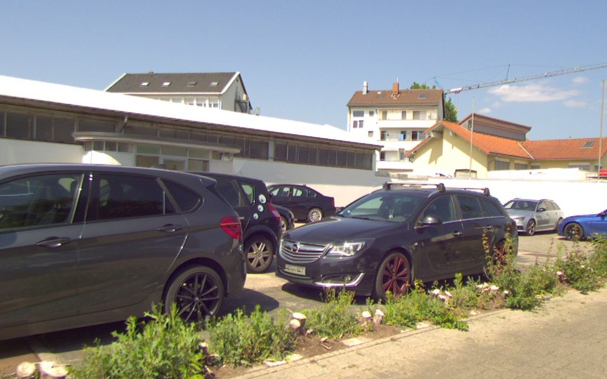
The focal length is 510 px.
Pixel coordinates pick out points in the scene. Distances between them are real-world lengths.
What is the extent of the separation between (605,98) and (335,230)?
66.7ft

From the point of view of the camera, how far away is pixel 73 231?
4.25 meters

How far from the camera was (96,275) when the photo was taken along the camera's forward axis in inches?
169

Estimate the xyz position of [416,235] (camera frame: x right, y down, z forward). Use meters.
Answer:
(1.54, 0.60, 6.88)

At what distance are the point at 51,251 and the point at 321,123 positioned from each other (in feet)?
82.5

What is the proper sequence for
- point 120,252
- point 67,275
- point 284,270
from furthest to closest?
point 284,270, point 120,252, point 67,275

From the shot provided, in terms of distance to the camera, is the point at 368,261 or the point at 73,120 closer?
the point at 368,261

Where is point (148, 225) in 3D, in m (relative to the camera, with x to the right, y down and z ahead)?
(-1.43, 0.32, 4.70)

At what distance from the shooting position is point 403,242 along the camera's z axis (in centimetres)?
660

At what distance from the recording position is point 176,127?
19121 mm

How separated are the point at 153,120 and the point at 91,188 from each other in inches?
583

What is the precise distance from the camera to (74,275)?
4211 mm

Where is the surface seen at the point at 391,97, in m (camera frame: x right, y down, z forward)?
(12.50, -12.58, 72.32)

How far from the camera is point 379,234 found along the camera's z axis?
647 cm

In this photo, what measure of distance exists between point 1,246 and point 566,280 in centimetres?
723

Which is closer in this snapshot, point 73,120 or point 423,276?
point 423,276

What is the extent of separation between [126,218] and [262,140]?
16.2 metres

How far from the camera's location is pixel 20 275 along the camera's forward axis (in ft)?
13.0

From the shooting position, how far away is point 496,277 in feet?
20.8

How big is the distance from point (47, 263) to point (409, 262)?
430 centimetres

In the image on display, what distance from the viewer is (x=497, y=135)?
52743mm

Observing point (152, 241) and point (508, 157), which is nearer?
point (152, 241)

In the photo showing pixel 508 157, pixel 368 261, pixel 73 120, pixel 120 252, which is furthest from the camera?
pixel 508 157
